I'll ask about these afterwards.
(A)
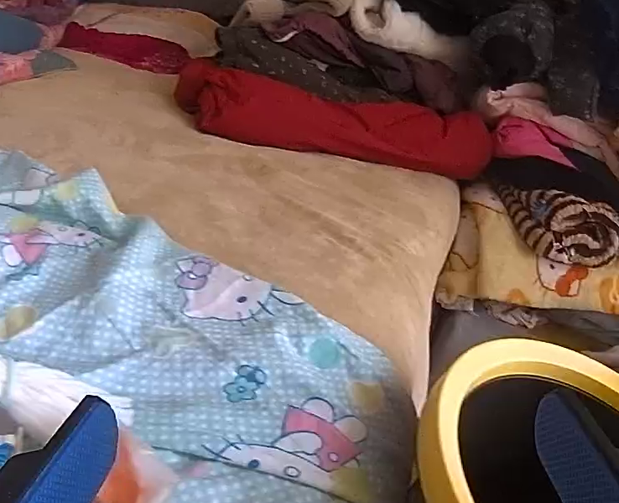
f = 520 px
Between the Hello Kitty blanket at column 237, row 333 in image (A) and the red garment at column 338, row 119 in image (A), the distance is 52.4 centimeters.
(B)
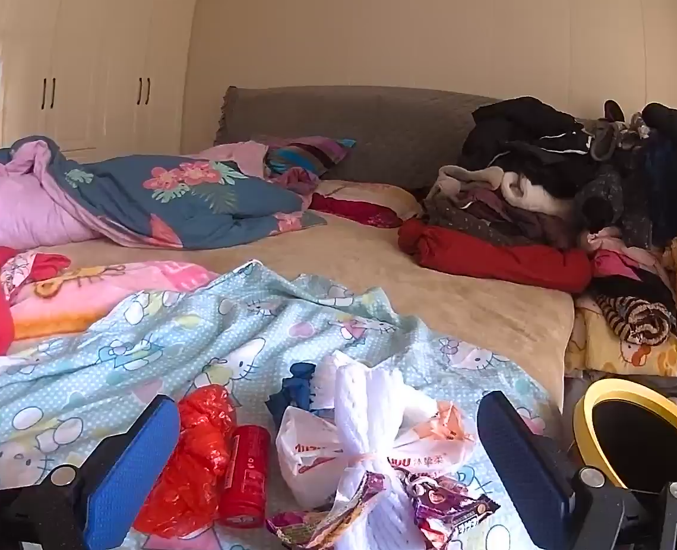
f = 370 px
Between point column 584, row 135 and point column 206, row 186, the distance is 112.1 centimeters.
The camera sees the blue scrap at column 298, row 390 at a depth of 29.0 centimeters.
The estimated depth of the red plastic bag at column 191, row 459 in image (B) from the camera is 22.5 centimeters.
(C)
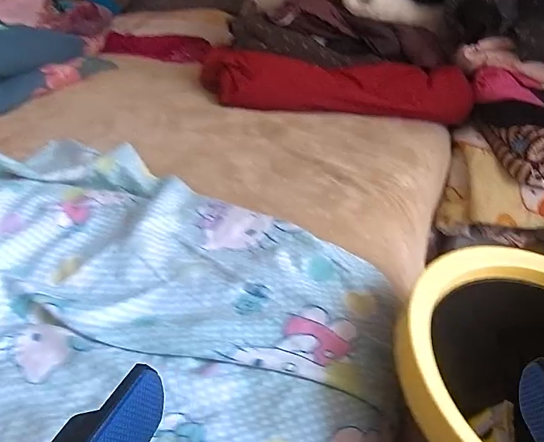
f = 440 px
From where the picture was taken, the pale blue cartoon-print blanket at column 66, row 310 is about 28.8 centimeters away.
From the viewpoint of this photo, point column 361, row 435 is 24.4 centimeters away.
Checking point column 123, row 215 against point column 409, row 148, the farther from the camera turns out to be point column 409, row 148.
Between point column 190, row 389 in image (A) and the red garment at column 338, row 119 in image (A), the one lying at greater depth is the red garment at column 338, row 119 in image (A).
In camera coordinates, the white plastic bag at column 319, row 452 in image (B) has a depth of 23.9 centimeters.
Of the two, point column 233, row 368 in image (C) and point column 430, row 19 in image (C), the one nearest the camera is point column 233, row 368 in image (C).
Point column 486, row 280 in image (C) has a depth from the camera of 33.5 centimeters.
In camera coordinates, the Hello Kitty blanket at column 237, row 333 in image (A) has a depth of 33.9 centimeters.
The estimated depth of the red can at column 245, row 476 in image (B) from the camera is 23.1 centimeters.
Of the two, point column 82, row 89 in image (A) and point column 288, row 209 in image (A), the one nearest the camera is point column 288, row 209 in image (A).
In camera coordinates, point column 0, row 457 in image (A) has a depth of 18.6 centimeters.
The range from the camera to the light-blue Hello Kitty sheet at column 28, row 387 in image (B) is 27.2 centimeters.
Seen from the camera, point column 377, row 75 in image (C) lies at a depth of 79.3 centimeters.
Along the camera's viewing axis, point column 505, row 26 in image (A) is 76.4 centimeters out.
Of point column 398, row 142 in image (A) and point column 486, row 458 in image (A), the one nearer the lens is point column 486, row 458 in image (A).
